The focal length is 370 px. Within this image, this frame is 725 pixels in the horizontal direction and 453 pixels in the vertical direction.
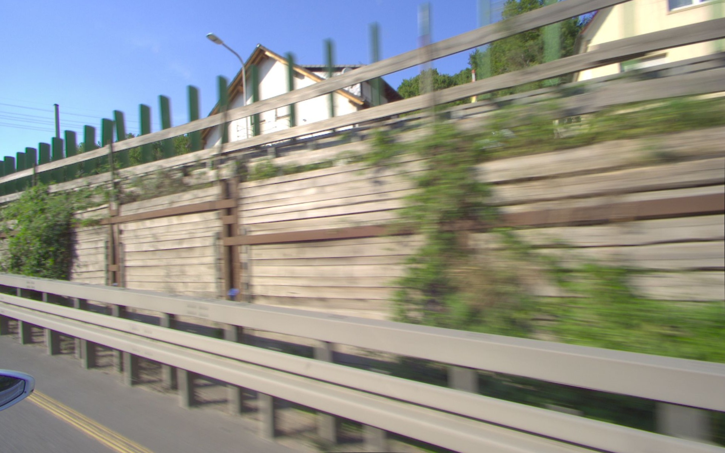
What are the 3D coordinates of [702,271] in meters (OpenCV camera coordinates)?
(2.18, 0.24, 2.38)

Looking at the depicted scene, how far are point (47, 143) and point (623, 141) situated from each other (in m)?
11.2

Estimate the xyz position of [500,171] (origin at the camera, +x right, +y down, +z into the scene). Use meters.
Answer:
(1.14, -0.49, 3.06)

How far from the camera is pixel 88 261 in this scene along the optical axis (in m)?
6.72

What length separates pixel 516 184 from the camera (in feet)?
10.1

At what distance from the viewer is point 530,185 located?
2.92 metres

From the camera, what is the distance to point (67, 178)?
8.51 meters

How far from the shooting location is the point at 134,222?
598 cm

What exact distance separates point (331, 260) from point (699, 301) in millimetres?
2900

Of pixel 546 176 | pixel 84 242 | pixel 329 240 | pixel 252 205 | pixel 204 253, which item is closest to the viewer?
pixel 546 176

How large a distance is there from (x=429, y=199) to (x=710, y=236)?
6.14ft

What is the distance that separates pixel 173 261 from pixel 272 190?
83.9 inches

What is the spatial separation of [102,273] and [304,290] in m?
4.64

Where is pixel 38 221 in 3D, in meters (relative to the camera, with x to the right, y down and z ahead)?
(-6.51, -0.23, 7.44)

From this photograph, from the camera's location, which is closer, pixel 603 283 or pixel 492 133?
pixel 603 283

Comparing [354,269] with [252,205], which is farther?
[252,205]

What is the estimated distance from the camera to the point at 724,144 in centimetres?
235

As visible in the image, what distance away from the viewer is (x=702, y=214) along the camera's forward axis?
2340 millimetres

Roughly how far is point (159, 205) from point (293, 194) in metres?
2.70

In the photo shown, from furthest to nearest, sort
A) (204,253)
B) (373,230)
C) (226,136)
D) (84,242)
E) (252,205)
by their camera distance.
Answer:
(84,242) → (226,136) → (204,253) → (252,205) → (373,230)

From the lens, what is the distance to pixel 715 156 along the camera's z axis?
2344 mm

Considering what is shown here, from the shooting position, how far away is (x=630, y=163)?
8.55 feet

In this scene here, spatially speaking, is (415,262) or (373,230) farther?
(373,230)
